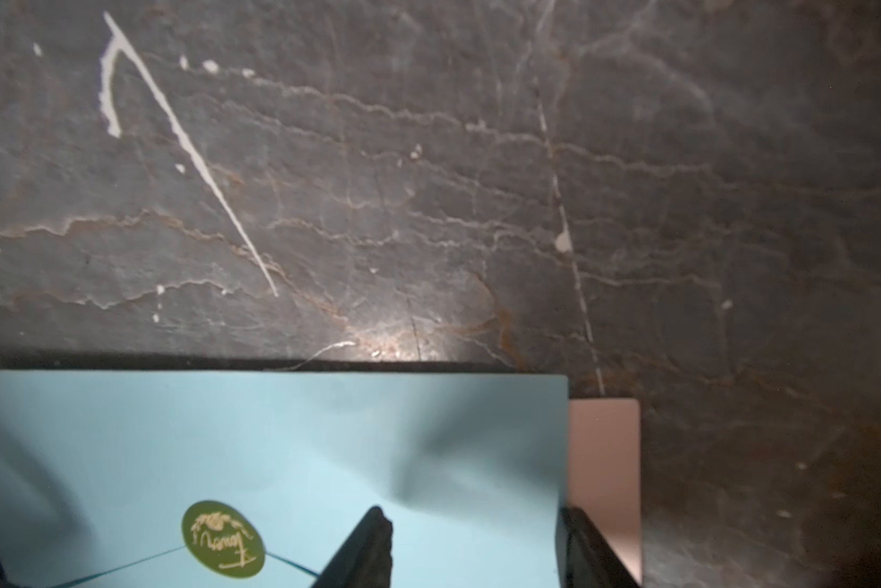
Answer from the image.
Question: Give me the fingertip distance to the pink envelope near (606,469). In metres, please.
Answer: 0.036 m

